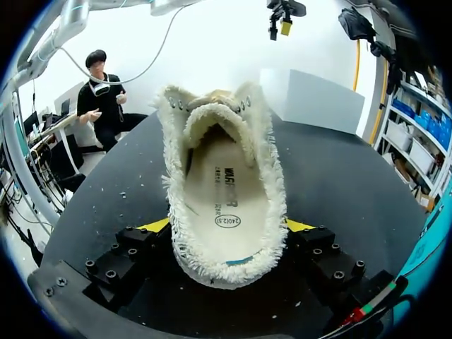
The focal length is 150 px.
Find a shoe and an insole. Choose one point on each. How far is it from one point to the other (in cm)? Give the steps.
Shoe: at (223, 183), depth ≈ 12.3 cm
Insole: at (227, 201), depth ≈ 11.0 cm
Gap in the image plane ≈ 1.3 cm
Depth gap = 12.3 − 11.0 = 1.3 cm
Distance = √(gap in the image plane² + depth gap²) = √(1.3² + 1.3²) = 1.8 cm
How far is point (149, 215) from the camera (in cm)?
12.1
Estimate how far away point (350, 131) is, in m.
0.35
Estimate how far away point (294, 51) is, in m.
1.04
